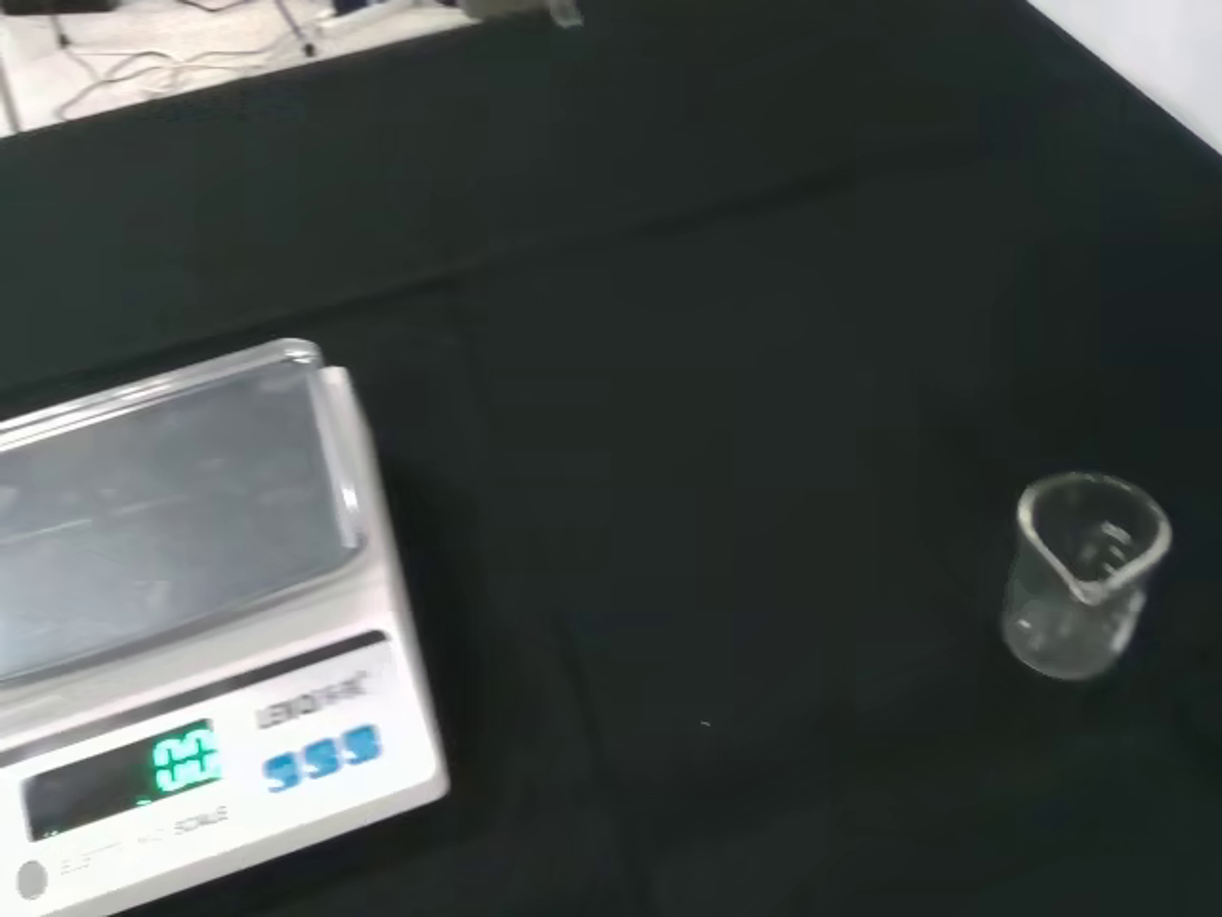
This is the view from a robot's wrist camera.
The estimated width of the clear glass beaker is 5.4 cm.
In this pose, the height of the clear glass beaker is 8.0 cm.
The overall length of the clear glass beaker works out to 8.6 cm.
